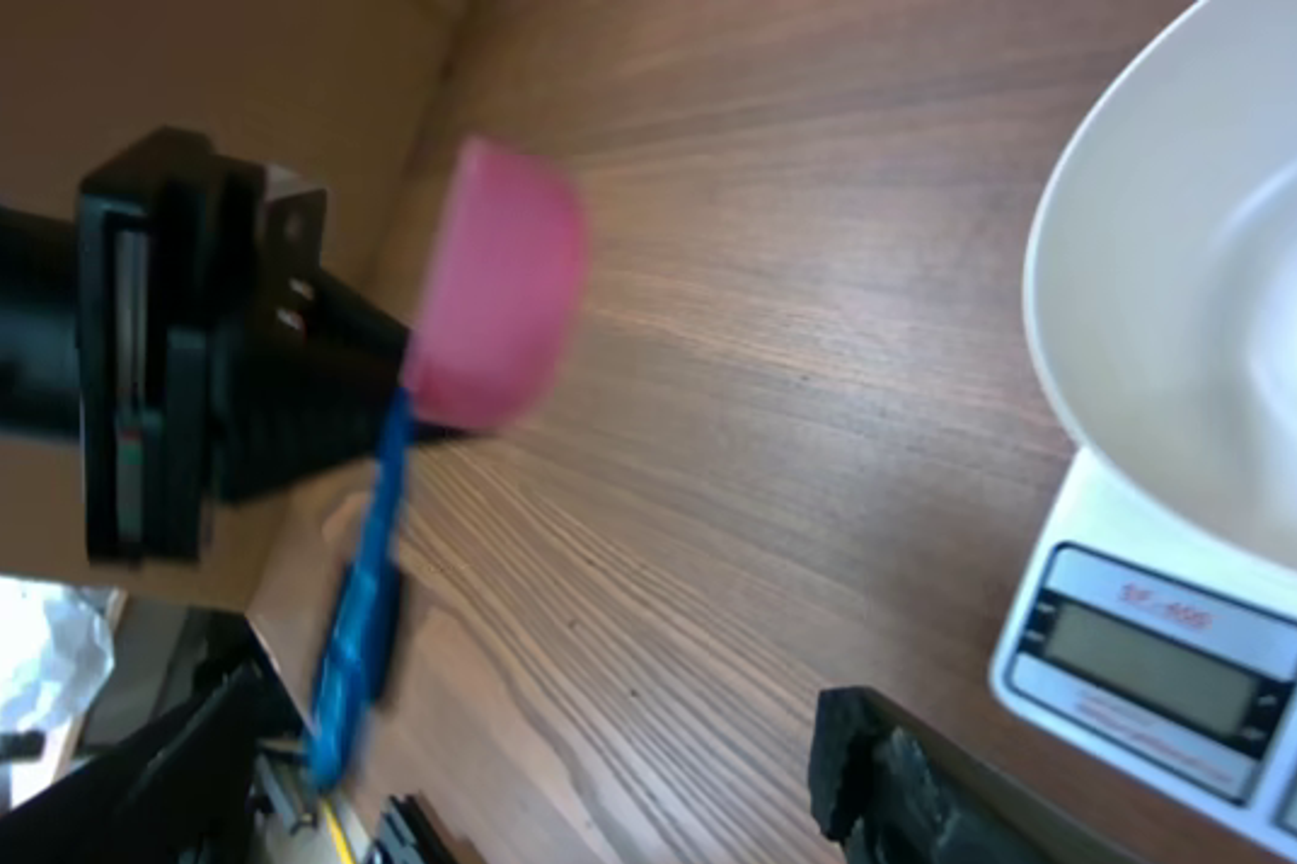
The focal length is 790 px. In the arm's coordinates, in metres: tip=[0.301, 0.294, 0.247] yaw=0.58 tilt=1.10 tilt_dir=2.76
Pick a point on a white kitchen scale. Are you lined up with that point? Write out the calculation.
White kitchen scale: pixel (1160, 664)
Going straight down, the gripper lands at: (1119, 744)
Error right in the image: about 0.017 m
Error up in the image: about 0.022 m
Image right, in the arm's axes = (cos(yaw), sin(yaw)) = (cos(0.58), sin(0.58)) = (0.836, 0.548)
Image up, in the arm's axes = (-sin(yaw), cos(yaw)) = (-0.548, 0.836)
Move = error right * image right + error up * image up = 0.017 * (0.836, 0.548) + 0.022 * (-0.548, 0.836) = (0.002, 0.028) m
Target = tip + move = (0.301, 0.294) + (0.002, 0.028) = (0.303, 0.322) m
Length of the move = sqrt(0.002^2 + 0.028^2) = 0.028 m
Lined up (within 0.02 m)? 0.028 >= 0.02, so no
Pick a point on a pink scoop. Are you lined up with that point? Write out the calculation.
Pink scoop: pixel (509, 262)
Going straight down, the gripper lands at: (1119, 744)
Error right in the image: about -0.044 m
Error up in the image: about 0.102 m
Image right, in the arm's axes = (cos(yaw), sin(yaw)) = (cos(0.58), sin(0.58)) = (0.836, 0.548)
Image up, in the arm's axes = (-sin(yaw), cos(yaw)) = (-0.548, 0.836)
Move = error right * image right + error up * image up = -0.044 * (0.836, 0.548) + 0.102 * (-0.548, 0.836) = (-0.093, 0.061) m
Target = tip + move = (0.301, 0.294) + (-0.093, 0.061) = (0.208, 0.355) m
Length of the move = sqrt((-0.093)^2 + 0.061^2) = 0.111 m
Lined up (within 0.02 m)? 0.111 >= 0.02, so no
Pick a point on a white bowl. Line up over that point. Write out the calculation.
White bowl: pixel (1174, 289)
Going straight down, the gripper lands at: (1119, 744)
Error right in the image: about 0.053 m
Error up in the image: about 0.126 m
Image right, in the arm's axes = (cos(yaw), sin(yaw)) = (cos(0.58), sin(0.58)) = (0.836, 0.548)
Image up, in the arm's axes = (-sin(yaw), cos(yaw)) = (-0.548, 0.836)
Move = error right * image right + error up * image up = 0.053 * (0.836, 0.548) + 0.126 * (-0.548, 0.836) = (-0.025, 0.134) m
Target = tip + move = (0.301, 0.294) + (-0.025, 0.134) = (0.276, 0.428) m
Length of the move = sqrt((-0.025)^2 + 0.134^2) = 0.136 m
Already lined up (within 0.02 m)? 0.136 >= 0.02, so no
